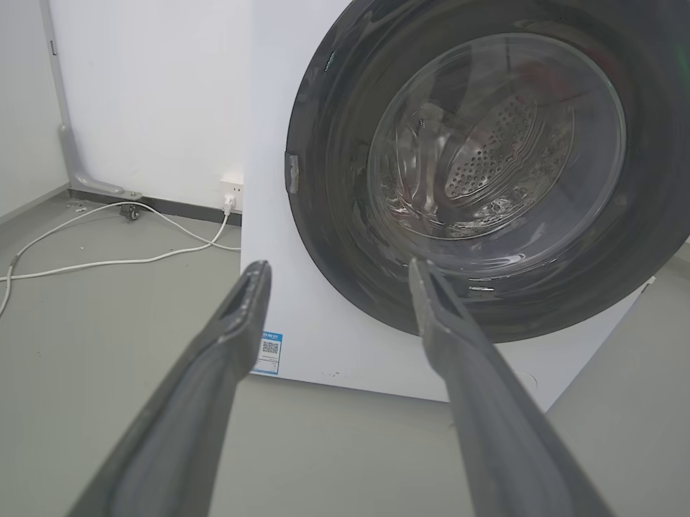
Q1. Estimate the real-world distance between the surface at x=415, y=220 and the surface at x=134, y=126. (in mm)
A1. about 986 millimetres

Q2. Depth of the surface at x=341, y=92 from the viewer in mm?
A2. about 380 millimetres

Q3. What's the camera's distance to the surface at x=169, y=21 in mm?
A3. about 882 millimetres

